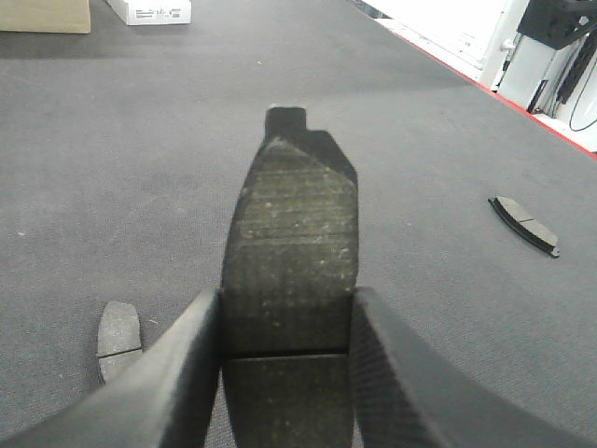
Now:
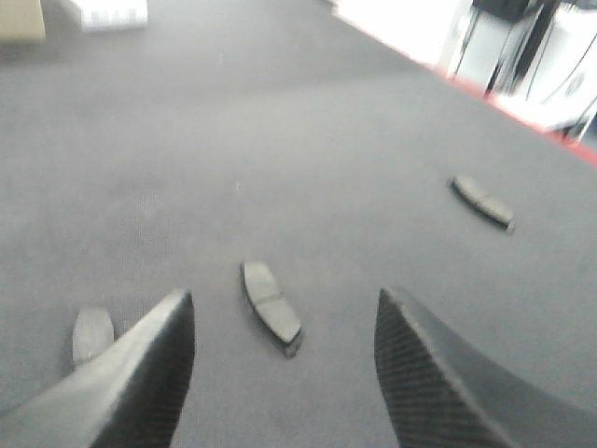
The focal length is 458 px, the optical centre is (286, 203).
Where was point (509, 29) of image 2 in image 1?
[555, 50]
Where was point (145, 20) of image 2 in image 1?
[188, 17]
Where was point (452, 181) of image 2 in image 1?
[493, 200]
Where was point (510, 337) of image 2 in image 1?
[552, 369]
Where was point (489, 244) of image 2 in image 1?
[531, 268]
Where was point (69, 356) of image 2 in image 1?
[94, 348]
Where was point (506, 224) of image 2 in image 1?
[549, 249]
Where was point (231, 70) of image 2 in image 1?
[270, 73]
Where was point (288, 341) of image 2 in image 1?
hidden
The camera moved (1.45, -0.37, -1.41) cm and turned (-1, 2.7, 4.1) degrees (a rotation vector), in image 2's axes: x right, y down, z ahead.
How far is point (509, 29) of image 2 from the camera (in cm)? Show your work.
Same point in image 1: (555, 50)
Lens distortion: small
Without the rotation = (555, 50) rotated by (1, -2.7, -4.1) degrees = (517, 27)
Disparity in x = 517 - 509 = 8 px, too small to triangulate
Depth by eye ≈ 152.6 cm
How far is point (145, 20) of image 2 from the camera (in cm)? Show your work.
Same point in image 1: (188, 17)
Lens distortion: small
Without the rotation = (188, 17) rotated by (1, -2.7, -4.1) degrees = (151, 14)
Disparity in x = 151 - 145 = 6 px, too small to triangulate
Depth by eye ≈ 101.2 cm
